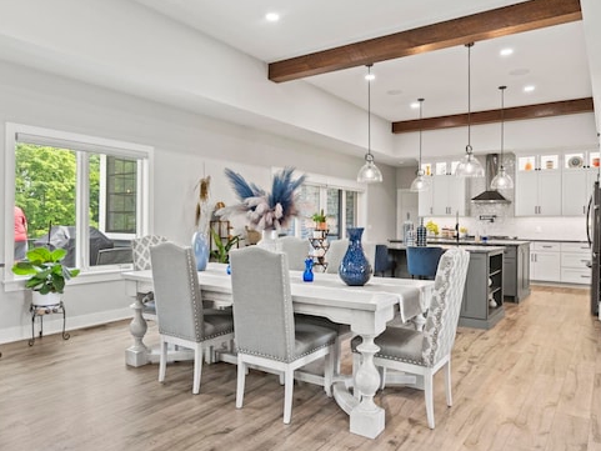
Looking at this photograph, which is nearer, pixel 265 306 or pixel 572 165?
pixel 265 306

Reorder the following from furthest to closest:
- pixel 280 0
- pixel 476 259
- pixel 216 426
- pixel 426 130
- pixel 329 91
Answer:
1. pixel 426 130
2. pixel 329 91
3. pixel 476 259
4. pixel 280 0
5. pixel 216 426

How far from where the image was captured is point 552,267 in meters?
8.24

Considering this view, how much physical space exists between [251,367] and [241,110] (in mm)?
3298

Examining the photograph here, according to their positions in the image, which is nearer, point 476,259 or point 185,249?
point 185,249

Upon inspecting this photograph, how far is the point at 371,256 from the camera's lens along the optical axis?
597 cm

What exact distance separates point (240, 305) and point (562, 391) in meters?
2.25

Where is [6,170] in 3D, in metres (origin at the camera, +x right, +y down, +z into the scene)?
(-2.66, -0.50, 4.35)

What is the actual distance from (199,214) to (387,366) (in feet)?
13.1

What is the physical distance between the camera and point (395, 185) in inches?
434

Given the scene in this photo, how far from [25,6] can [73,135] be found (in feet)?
4.45

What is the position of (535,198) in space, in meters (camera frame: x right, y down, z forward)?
(4.33, -0.51, 8.53)

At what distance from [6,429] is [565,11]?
499 cm

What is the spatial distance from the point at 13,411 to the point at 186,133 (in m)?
3.85

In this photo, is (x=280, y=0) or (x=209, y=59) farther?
(x=209, y=59)

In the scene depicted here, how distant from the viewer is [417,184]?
652cm

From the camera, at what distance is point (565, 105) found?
7525mm

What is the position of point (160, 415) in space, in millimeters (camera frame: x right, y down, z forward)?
(-813, 1107, 2774)

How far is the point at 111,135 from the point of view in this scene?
5.13 meters

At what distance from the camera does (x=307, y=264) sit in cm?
330

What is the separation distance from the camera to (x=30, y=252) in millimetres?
4263

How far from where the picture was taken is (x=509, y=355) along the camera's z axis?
3990 millimetres

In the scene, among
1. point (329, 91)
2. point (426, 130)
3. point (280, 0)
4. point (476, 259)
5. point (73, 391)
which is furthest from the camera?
point (426, 130)
